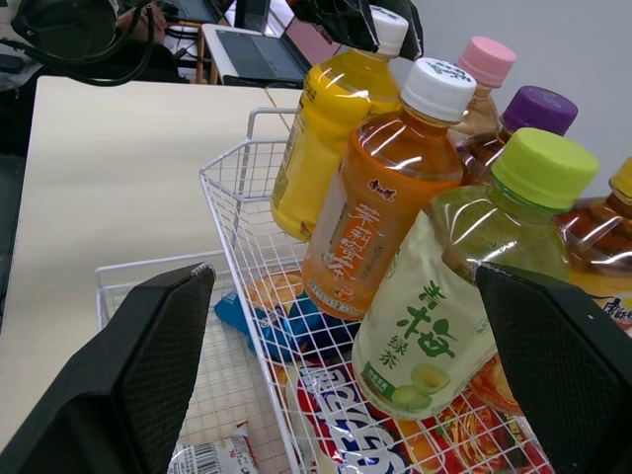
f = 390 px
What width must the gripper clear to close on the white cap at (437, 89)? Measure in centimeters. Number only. 3
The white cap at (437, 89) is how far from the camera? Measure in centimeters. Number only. 18
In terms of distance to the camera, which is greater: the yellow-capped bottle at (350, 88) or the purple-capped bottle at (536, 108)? yellow-capped bottle
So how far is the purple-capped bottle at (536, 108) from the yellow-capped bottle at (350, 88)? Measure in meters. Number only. 0.10
